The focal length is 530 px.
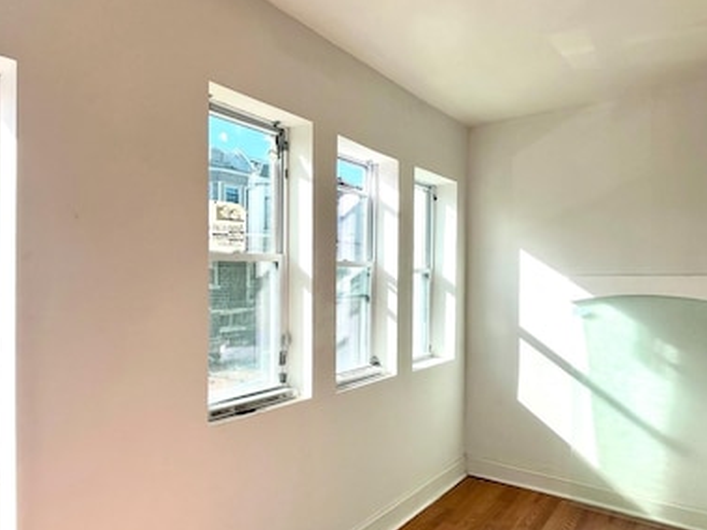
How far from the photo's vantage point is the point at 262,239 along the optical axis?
2.44m

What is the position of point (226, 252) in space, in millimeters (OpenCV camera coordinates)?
(-555, -48, 2204)

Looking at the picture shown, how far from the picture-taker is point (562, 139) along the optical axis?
151 inches

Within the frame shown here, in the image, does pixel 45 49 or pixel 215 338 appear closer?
pixel 45 49

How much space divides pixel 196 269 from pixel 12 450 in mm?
838

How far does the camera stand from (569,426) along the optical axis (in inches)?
149

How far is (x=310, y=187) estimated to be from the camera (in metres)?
2.50

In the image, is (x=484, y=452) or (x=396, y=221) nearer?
(x=396, y=221)

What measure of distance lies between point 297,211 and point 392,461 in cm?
161

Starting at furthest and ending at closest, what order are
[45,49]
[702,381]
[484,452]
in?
[484,452] > [702,381] > [45,49]

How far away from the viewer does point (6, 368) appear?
4.19 ft

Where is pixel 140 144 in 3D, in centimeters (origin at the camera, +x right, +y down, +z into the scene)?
(-70, -39, 164)

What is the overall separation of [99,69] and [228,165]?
78 cm

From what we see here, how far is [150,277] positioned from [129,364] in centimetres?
30

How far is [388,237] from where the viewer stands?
327cm

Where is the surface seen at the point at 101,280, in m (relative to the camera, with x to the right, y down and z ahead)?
(-0.77, 0.05, 1.50)

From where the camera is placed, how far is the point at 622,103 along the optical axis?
3.67 m

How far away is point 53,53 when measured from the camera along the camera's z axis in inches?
54.9

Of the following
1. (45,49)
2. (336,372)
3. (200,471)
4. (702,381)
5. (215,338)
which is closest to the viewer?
(45,49)

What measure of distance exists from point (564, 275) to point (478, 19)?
6.31ft

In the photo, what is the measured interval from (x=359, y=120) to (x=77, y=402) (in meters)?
2.02

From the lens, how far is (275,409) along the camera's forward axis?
86.9 inches

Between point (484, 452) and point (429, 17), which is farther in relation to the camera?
point (484, 452)
